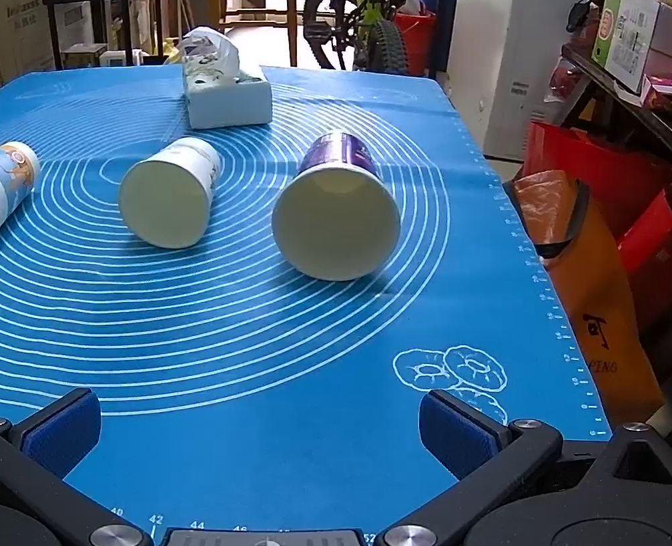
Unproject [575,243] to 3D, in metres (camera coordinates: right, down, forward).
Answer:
(0.362, -0.044, 0.691)

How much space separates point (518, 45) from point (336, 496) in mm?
1430

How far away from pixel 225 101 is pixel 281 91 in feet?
0.451

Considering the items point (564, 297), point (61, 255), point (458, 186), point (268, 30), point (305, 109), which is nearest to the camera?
point (61, 255)

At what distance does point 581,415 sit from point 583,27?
129.8cm

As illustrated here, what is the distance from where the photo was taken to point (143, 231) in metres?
0.335

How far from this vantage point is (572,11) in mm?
1170

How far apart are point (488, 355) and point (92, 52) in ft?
3.223

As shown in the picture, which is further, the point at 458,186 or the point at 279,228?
the point at 458,186

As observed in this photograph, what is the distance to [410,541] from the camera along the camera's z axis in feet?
0.191

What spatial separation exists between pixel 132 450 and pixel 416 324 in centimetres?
18.2

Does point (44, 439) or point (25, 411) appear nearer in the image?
point (44, 439)

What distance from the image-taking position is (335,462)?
23.1cm

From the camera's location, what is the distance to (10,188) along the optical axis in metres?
0.328

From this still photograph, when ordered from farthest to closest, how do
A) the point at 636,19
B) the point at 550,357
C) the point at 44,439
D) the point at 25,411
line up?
the point at 636,19 → the point at 550,357 → the point at 25,411 → the point at 44,439

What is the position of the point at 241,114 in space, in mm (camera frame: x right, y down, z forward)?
(-97, -168, 502)

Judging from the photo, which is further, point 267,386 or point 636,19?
point 636,19

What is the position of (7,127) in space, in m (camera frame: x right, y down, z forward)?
(-0.398, -0.185, 0.500)

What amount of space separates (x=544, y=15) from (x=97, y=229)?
137.0 cm

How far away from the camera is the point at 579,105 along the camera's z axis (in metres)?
1.092

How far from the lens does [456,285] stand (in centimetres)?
34.2

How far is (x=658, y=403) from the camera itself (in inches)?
24.06

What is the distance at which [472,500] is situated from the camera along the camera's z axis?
0.222 ft
